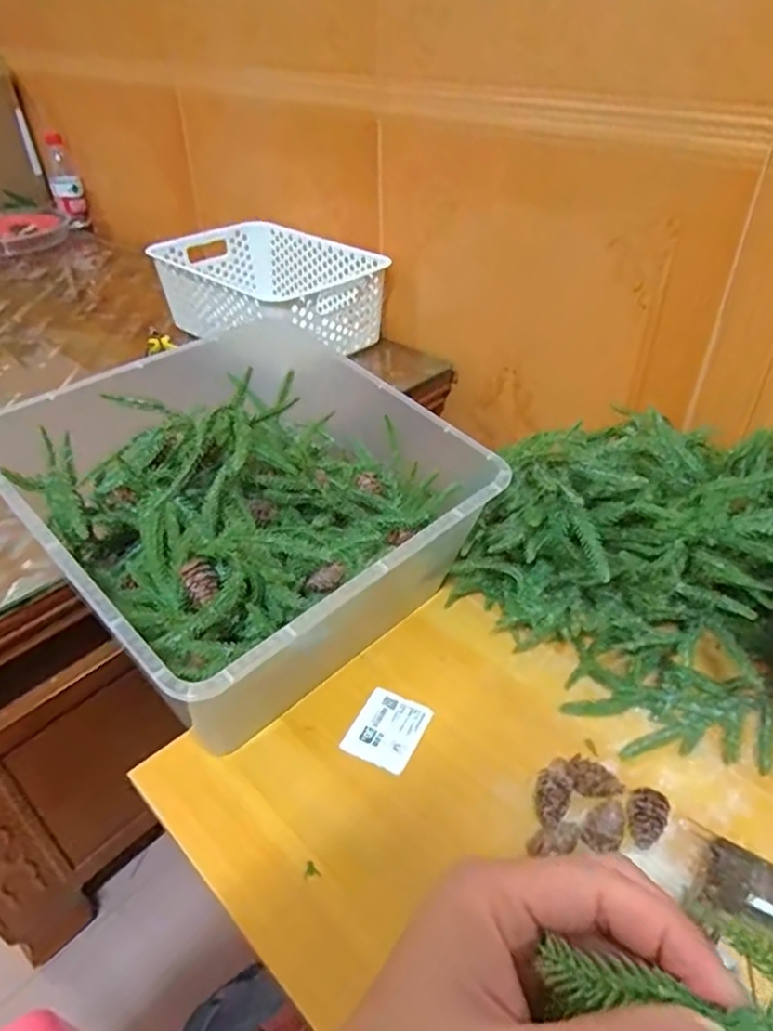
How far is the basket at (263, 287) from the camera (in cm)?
92.6
